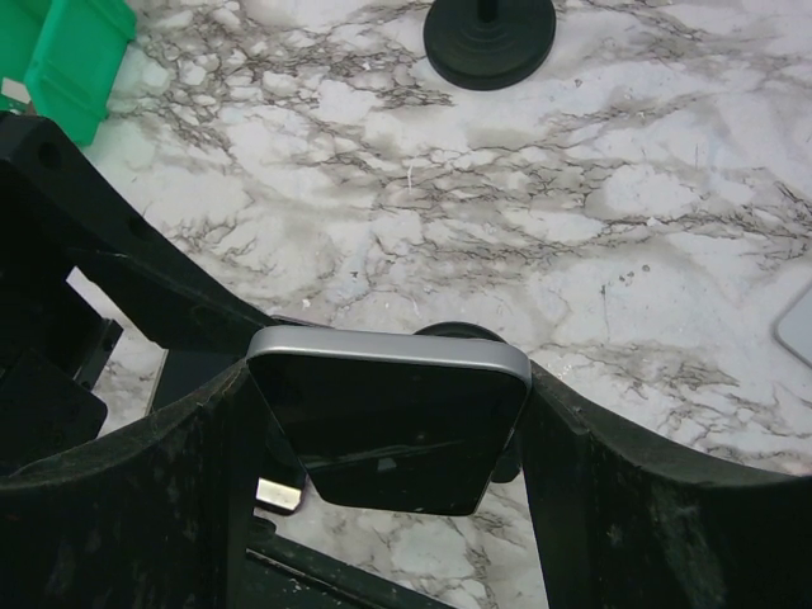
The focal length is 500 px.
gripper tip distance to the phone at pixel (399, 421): 1.7 centimetres
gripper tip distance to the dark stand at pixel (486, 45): 36.2 centimetres
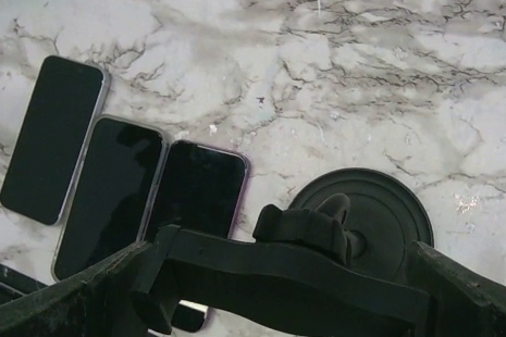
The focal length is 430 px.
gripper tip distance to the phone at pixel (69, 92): 31.9 centimetres
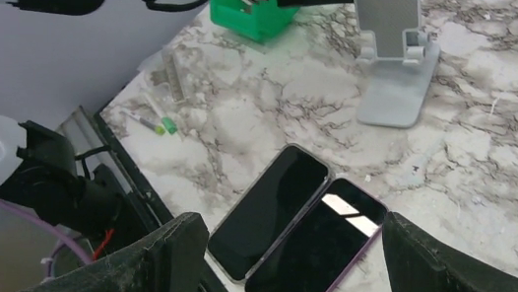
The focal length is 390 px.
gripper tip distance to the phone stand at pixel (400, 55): 28.3 centimetres
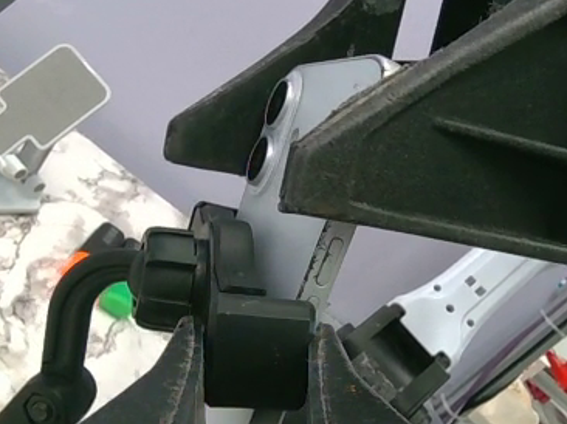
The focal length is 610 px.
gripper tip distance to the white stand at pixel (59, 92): 36.9 centimetres
